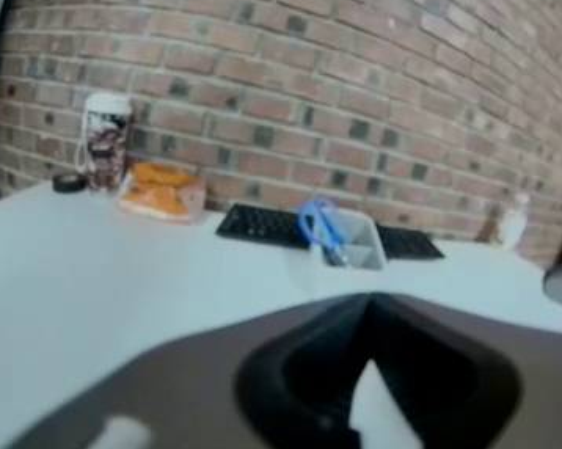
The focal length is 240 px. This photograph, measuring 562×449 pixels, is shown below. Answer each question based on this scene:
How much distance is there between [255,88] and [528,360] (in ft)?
1.64

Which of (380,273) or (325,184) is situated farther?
(325,184)

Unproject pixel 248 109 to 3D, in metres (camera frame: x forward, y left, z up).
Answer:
(0.440, 0.072, 0.218)

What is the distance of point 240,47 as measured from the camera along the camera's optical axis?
39.1cm

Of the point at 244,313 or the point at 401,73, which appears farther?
the point at 401,73

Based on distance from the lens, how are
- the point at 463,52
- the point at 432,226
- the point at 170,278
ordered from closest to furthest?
the point at 170,278, the point at 463,52, the point at 432,226

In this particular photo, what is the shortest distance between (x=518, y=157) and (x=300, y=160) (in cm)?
65.7

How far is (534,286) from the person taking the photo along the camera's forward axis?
332 millimetres

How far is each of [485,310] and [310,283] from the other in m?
0.29

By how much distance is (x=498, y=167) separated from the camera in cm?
46.2

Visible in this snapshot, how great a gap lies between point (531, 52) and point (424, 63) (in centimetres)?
41.3

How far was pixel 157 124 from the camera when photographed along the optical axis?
0.46m

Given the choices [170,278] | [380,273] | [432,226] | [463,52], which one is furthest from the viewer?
[432,226]

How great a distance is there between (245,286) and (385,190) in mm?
367

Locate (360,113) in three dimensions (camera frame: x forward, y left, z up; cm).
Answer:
(43.1, -15.3, 22.7)

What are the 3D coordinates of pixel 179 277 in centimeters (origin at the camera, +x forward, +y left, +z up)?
(32.0, 13.1, -6.8)

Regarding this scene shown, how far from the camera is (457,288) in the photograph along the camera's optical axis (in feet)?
1.14

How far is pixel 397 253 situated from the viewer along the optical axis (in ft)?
1.33

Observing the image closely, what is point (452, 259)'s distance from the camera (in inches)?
17.19

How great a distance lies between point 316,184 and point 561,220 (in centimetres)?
106.5

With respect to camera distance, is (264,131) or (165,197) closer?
(165,197)

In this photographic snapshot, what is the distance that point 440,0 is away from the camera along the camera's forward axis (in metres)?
0.30

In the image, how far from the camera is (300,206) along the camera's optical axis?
0.52m
